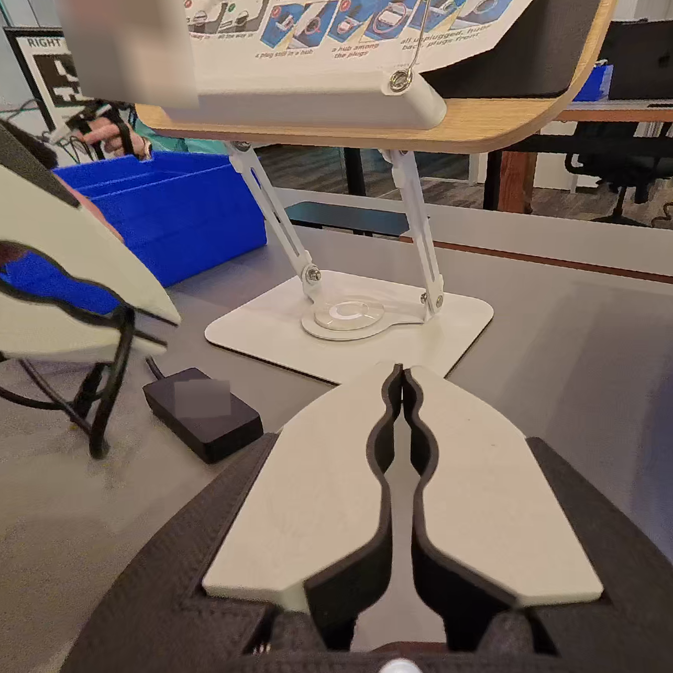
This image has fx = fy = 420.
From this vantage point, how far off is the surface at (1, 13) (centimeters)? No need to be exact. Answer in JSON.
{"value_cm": 464}
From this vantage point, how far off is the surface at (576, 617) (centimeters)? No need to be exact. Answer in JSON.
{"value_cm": 5}
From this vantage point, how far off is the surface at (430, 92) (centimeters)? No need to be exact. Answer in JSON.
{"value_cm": 21}
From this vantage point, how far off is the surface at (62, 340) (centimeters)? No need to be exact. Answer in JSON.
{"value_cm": 19}
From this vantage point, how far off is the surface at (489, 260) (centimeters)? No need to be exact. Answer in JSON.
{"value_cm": 47}
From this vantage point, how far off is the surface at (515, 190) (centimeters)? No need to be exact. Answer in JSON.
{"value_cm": 261}
